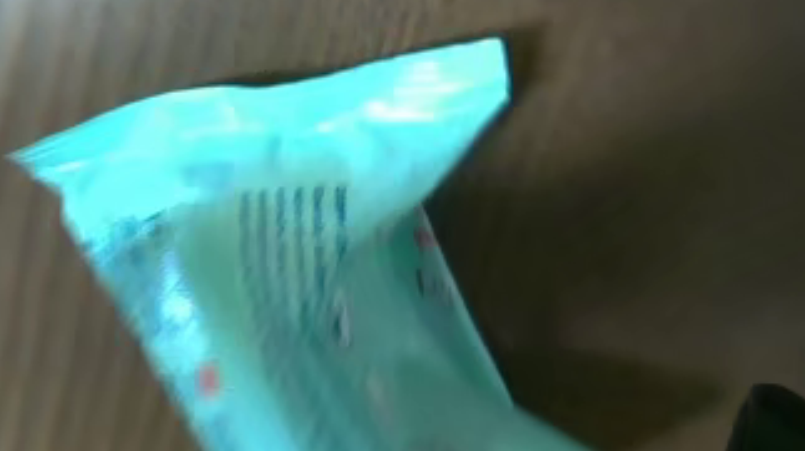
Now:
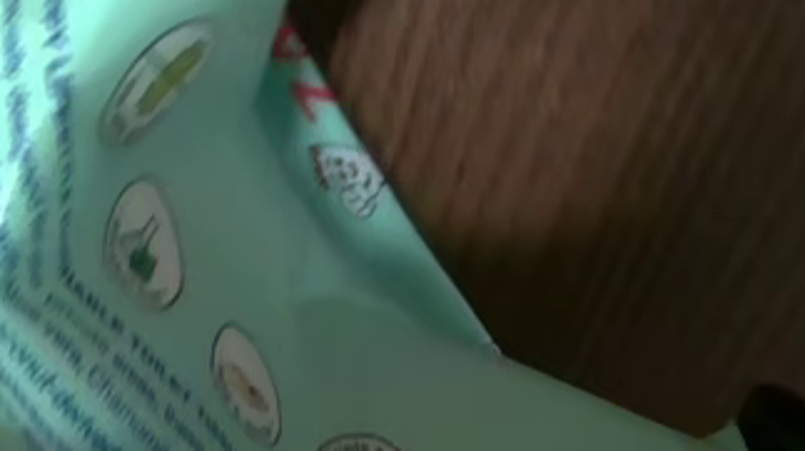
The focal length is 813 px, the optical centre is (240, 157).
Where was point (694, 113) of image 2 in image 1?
[551, 209]
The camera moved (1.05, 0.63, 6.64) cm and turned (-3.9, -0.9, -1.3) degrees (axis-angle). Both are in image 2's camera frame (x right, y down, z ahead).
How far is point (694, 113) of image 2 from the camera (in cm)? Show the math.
Same point in image 1: (551, 209)
Lens distortion: small
Corrected for the turn = (551, 209) rotated by (3.9, 0.9, 1.3) degrees = (564, 161)
Shift in x = 564 − 694 = -130 px
Pixels from centre = 564 − 240 = 324 px
Depth = (focal length × move right − pixels from centre × move ahead) ÷ shift = (813 × 1.05 − 324 × 6.64) ÷ (-130) = (853.65 − 2151.36) ÷ (-130) = -1297.71 ÷ (-130) = 10.0 cm
